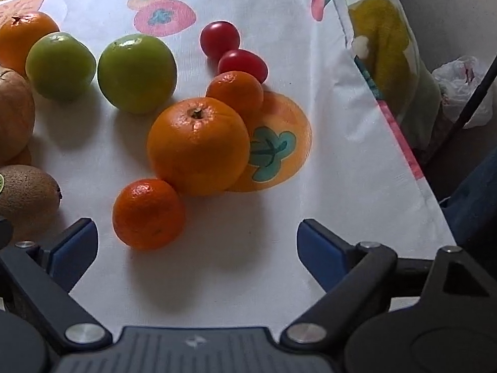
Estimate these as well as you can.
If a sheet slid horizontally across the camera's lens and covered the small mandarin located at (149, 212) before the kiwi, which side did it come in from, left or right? Right
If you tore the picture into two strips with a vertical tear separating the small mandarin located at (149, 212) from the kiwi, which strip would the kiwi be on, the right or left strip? Left
